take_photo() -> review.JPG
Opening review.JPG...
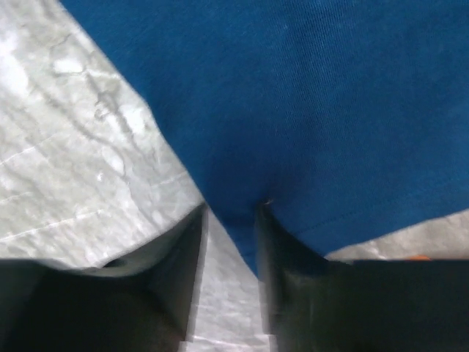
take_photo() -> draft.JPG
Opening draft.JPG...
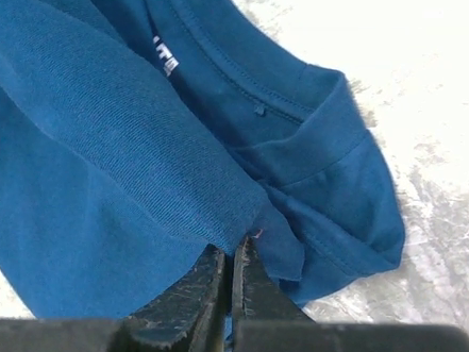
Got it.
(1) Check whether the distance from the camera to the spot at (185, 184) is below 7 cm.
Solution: Nope.
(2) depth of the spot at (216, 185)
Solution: 14.1 cm from the camera.
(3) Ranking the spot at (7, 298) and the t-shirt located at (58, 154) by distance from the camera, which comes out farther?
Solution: The spot at (7, 298).
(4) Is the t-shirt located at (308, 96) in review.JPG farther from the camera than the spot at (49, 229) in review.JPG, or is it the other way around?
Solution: The farther one is the spot at (49, 229) in review.JPG.
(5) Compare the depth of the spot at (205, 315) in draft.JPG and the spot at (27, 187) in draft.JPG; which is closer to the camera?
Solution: The spot at (205, 315) in draft.JPG is closer to the camera.
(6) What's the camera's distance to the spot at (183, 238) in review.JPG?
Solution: Depth: 9.7 cm.
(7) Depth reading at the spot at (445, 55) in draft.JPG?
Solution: Estimated at 17.0 cm.
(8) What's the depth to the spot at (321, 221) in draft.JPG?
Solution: The depth is 17.8 cm.
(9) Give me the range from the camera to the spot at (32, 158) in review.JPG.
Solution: Roughly 13.1 cm from the viewpoint.
